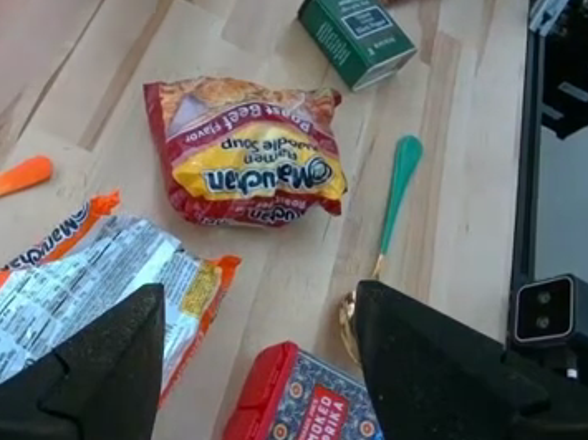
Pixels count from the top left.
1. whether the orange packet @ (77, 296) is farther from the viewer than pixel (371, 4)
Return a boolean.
False
